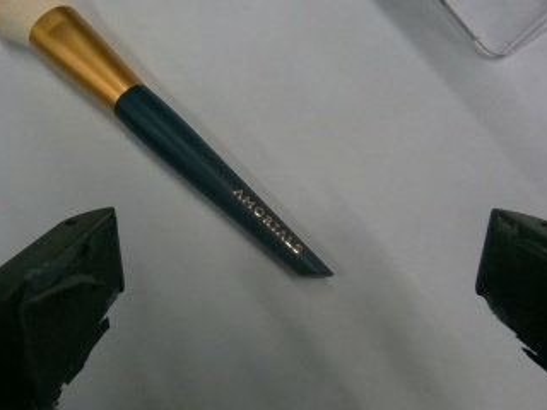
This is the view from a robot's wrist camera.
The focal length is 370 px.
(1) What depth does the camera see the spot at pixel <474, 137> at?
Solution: 15.0 cm
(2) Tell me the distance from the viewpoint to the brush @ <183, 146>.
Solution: 13.3 cm
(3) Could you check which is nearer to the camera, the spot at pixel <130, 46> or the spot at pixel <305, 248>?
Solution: the spot at pixel <305, 248>
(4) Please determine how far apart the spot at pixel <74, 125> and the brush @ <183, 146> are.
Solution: 5.3 cm
